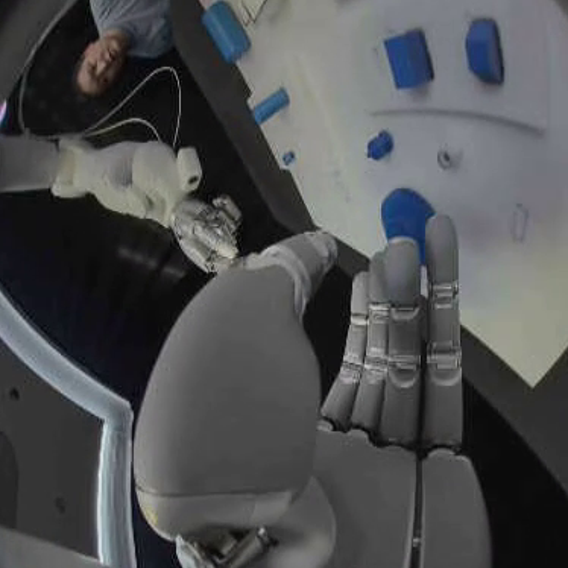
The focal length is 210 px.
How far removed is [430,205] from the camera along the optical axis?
0.128 metres

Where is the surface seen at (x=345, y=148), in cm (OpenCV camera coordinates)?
(5.7, -10.8, 18.2)

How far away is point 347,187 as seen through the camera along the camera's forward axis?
0.731 ft

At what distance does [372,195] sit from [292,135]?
0.425 feet

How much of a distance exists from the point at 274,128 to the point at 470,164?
25.9 centimetres

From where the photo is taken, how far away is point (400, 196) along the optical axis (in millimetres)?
143

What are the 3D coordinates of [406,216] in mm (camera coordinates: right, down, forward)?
(93, -44, 138)

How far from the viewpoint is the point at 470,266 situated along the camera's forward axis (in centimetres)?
11.7

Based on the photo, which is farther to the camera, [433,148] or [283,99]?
[283,99]

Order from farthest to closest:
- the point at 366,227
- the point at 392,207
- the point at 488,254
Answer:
1. the point at 366,227
2. the point at 392,207
3. the point at 488,254

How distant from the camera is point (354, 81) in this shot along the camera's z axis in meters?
0.118

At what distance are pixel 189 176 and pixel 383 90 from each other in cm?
30.2

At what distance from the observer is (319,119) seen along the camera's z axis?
18.5 cm

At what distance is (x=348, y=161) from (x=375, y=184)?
0.116ft

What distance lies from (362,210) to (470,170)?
0.145 m

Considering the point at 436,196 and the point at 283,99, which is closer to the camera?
the point at 436,196

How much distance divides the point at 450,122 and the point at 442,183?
0.037 meters

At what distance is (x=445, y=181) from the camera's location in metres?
0.104

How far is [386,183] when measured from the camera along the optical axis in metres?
0.161

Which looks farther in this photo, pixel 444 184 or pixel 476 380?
pixel 476 380

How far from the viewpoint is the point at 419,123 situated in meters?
0.098

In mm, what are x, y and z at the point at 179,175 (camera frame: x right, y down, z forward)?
(-179, -150, 316)

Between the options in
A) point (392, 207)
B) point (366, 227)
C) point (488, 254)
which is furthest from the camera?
point (366, 227)
